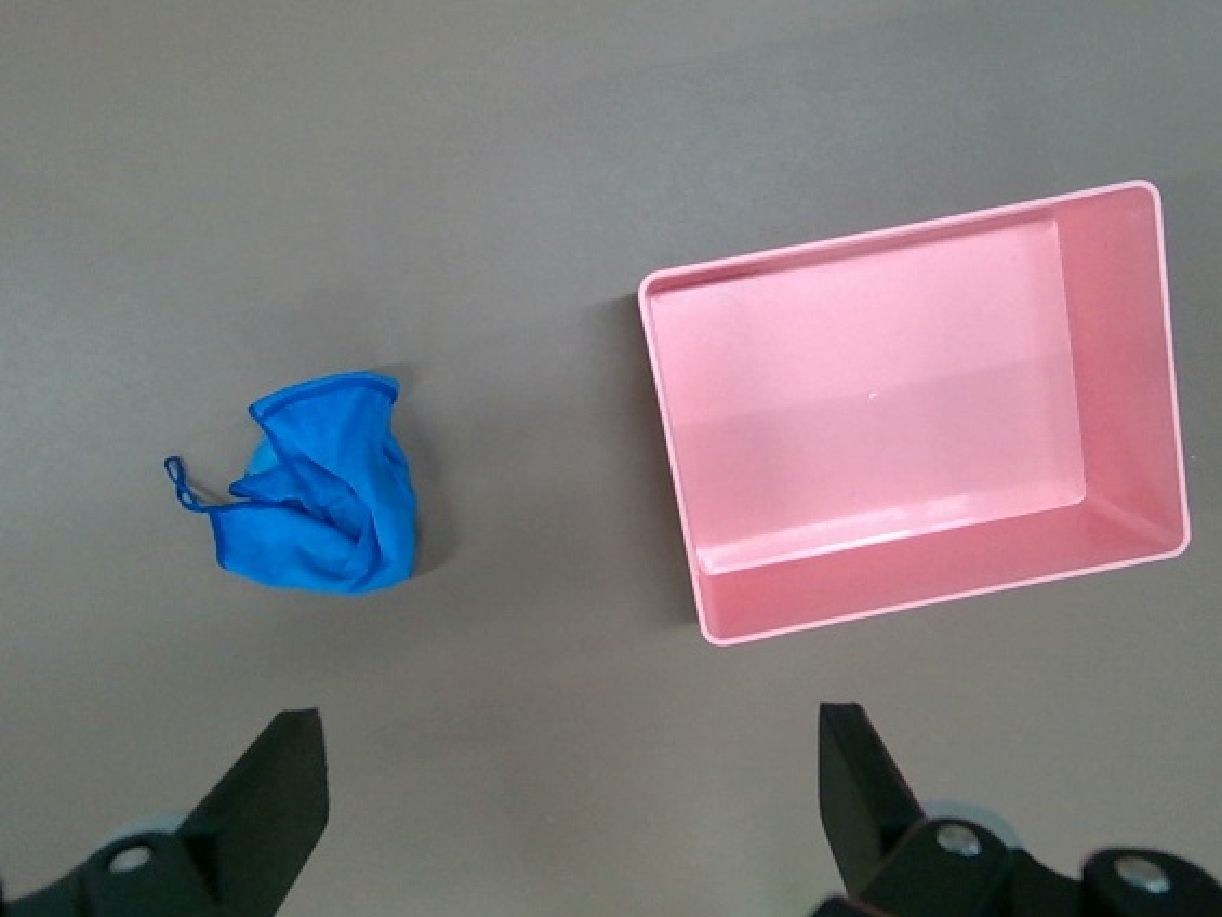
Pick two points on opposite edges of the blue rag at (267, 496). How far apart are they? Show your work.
Physical size: about 17.0 cm
Edges: (187, 509), (407, 475)
Size in the image = sqrt((407 - 187)^2 + (509 - 475)^2) = 223 px
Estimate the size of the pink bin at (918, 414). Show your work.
Physical size: about 33.7 cm
Edges: (672, 462), (1173, 367)
Size in the image = sqrt((1173 - 672)^2 + (462 - 367)^2) = 510 px
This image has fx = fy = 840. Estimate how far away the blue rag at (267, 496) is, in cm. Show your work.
Distance from the camera = focal length * physical size / size in the image = 840 * 17.0 / 223 = 64.0 cm
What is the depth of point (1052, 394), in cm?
61.8
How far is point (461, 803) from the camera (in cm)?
66.2
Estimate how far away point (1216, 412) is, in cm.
62.4
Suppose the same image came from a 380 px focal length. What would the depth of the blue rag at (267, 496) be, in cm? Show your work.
Distance from the camera = focal length * physical size / size in the image = 380 * 17.0 / 223 = 29.0 cm
